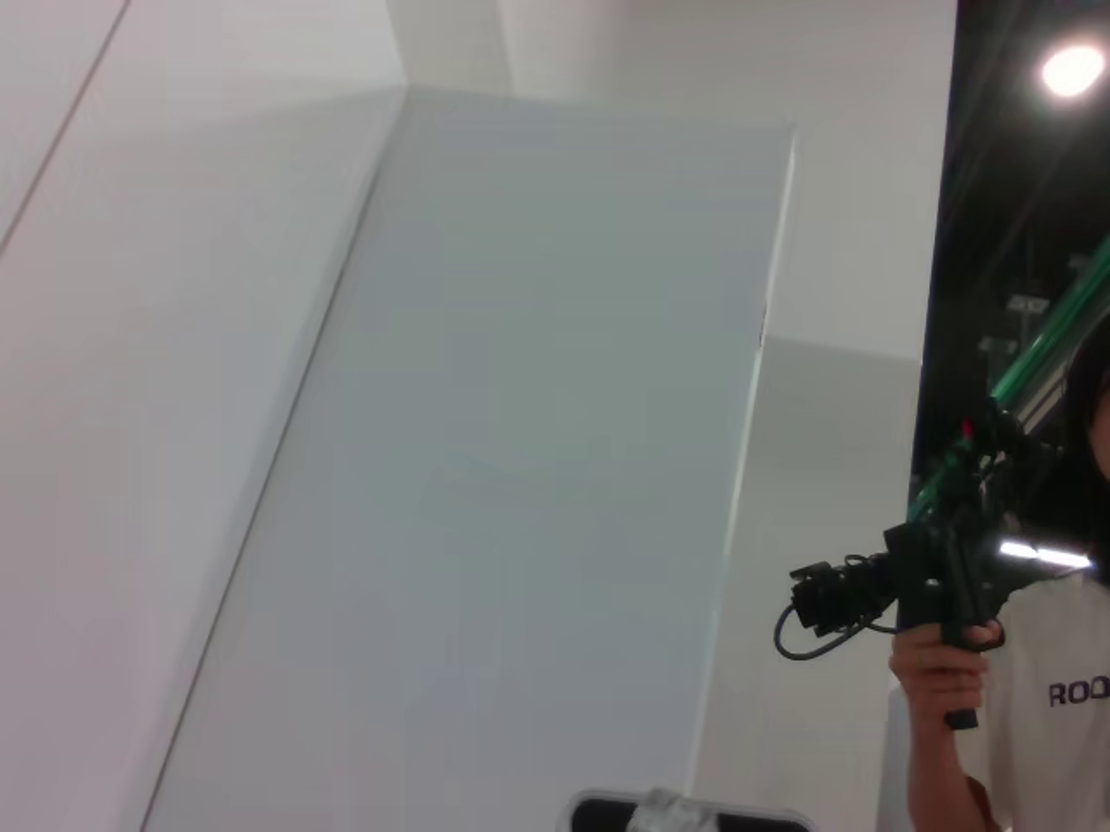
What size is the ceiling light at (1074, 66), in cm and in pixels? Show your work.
Physical size ≈ 18.0 cm
Endpoints: (1051, 90), (1094, 47)
Apparent size = √((1094 - 1051)² + (90 - 47)²) = 61 px
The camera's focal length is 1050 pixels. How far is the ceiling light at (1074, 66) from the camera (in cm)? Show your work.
Distance = focal length × physical size / apparent size = 1050 × 18.0 / 61 = 309.8 cm
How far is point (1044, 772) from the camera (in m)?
1.038
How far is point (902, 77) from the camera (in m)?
2.273
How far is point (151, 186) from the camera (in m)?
0.686
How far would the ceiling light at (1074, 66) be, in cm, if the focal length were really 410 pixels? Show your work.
Distance = focal length × physical size / apparent size = 410 × 18.0 / 61 = 121.0 cm
